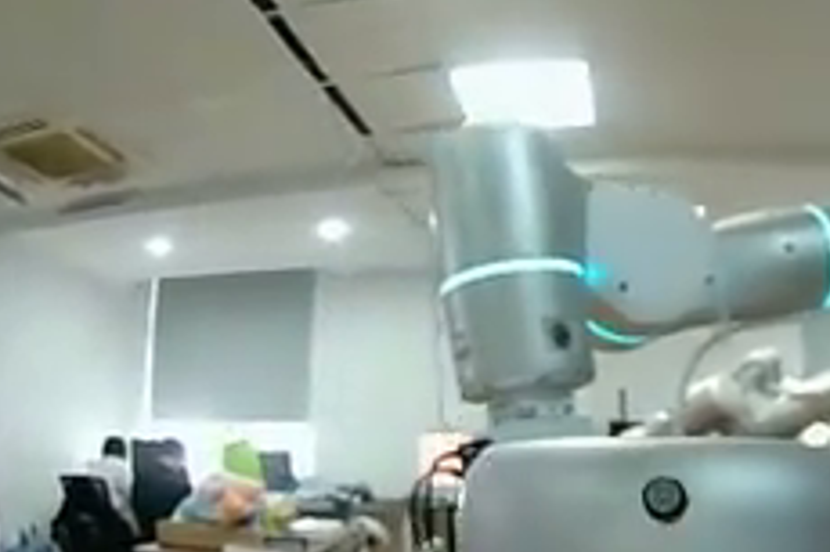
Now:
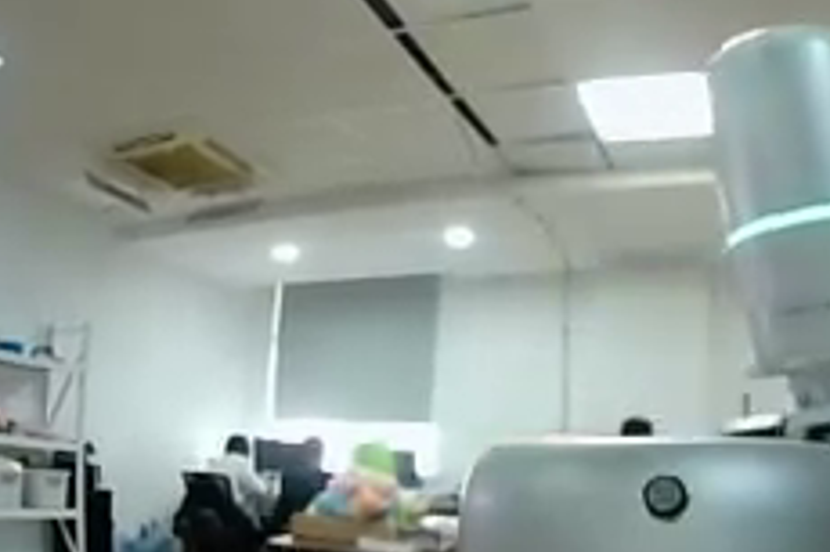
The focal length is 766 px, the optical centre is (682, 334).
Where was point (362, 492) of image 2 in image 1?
[227, 496]
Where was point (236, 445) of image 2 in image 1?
[113, 447]
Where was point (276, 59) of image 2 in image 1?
[149, 43]
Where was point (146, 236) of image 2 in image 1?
[21, 228]
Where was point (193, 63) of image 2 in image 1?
[67, 46]
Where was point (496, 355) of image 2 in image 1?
[370, 352]
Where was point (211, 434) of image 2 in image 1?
[88, 436]
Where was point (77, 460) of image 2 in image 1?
out of view
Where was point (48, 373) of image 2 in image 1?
out of view
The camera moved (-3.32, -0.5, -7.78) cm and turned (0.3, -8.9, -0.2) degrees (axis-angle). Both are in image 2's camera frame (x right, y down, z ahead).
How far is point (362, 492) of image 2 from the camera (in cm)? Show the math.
Same point in image 1: (227, 496)
Lens distortion: too large to triangulate
Depth by eye ≈ 217.3 cm
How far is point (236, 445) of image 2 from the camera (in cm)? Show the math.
Same point in image 1: (113, 447)
Lens distortion: too large to triangulate
Depth by eye ≈ 497.7 cm
